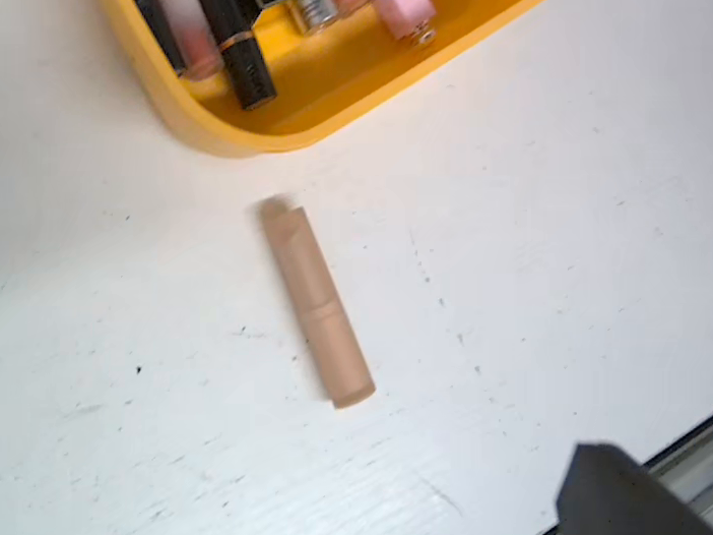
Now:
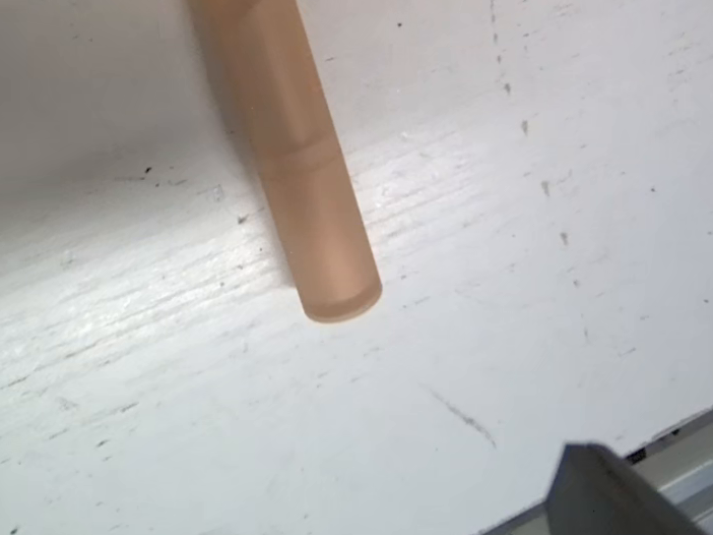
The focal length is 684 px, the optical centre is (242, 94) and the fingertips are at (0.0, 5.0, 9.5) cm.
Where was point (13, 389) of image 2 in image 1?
[176, 464]
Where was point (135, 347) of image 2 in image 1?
[242, 437]
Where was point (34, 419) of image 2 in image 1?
[186, 486]
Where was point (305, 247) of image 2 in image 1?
[328, 362]
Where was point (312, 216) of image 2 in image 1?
[330, 343]
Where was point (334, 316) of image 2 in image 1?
[349, 403]
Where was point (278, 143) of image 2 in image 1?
[308, 304]
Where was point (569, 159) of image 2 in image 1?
[470, 320]
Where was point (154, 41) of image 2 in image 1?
[246, 258]
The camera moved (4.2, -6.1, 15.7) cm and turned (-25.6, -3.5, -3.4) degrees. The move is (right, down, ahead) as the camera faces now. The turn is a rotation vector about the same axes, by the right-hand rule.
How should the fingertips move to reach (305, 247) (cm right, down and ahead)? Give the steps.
Match in image 1: (328, 362)
Lens distortion: small, but non-square pixels can throw off triangulation
Depth by eye: about 16.1 cm
Right of the camera: about 1.5 cm
Down from the camera: about 3.4 cm
From the fingertips = (right, down, depth) - fingertips = (1.5, 3.4, 16.1) - (0.0, 5.0, 9.5) = (1.5, -1.6, 6.6) cm
Between the fingers? no
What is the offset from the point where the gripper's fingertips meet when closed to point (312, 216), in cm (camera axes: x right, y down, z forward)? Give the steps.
Match in image 1: (330, 343)
Lens distortion: small, but non-square pixels can throw off triangulation
Depth by eye: about 15.9 cm
Right of the camera: about 1.6 cm
Down from the camera: about 2.6 cm
From the fingertips = (right, down, depth) - fingertips = (1.6, 2.6, 15.9) - (0.0, 5.0, 9.5) = (1.6, -2.4, 6.4) cm
Between the fingers? no
